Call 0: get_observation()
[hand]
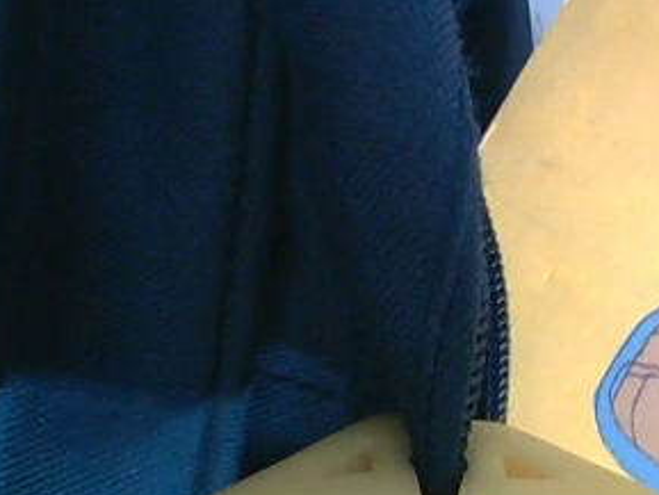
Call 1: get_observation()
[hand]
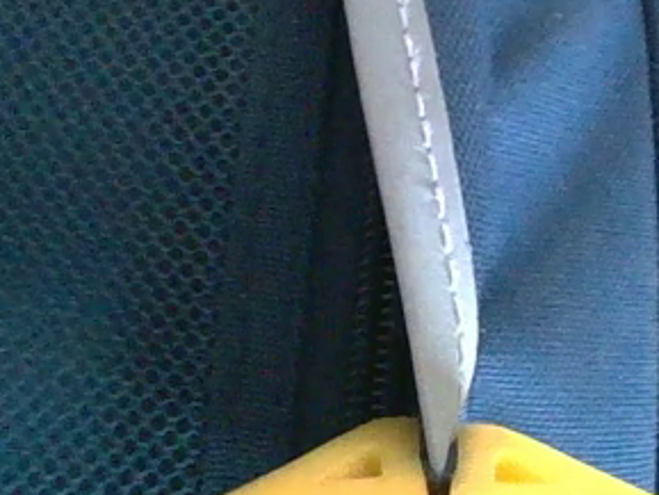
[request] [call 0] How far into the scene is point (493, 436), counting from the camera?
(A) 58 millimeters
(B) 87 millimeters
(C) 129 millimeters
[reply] (B) 87 millimeters
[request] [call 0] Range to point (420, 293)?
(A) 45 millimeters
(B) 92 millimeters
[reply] (B) 92 millimeters
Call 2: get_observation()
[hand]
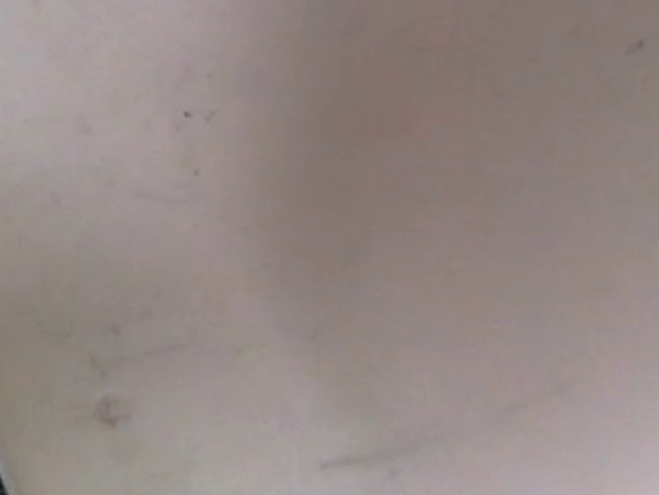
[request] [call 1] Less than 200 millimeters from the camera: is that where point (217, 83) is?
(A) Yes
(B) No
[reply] (A) Yes
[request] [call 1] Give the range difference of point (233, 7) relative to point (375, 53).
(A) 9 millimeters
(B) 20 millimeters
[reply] (B) 20 millimeters
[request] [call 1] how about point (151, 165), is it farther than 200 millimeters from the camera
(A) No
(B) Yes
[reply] (A) No
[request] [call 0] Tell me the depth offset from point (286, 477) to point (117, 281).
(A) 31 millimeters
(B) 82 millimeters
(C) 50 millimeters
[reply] (C) 50 millimeters
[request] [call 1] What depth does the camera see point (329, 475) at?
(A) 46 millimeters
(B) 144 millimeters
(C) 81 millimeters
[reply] (C) 81 millimeters
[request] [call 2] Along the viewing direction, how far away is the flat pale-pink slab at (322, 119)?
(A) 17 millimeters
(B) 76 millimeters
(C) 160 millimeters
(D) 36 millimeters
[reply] (B) 76 millimeters
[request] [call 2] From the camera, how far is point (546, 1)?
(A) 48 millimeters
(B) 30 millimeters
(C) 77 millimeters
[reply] (C) 77 millimeters
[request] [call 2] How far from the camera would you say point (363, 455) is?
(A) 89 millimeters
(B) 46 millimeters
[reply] (A) 89 millimeters
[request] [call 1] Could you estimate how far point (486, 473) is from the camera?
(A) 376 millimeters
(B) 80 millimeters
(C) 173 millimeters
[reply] (B) 80 millimeters
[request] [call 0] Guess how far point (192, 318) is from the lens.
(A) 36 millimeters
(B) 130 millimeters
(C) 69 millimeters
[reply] (B) 130 millimeters
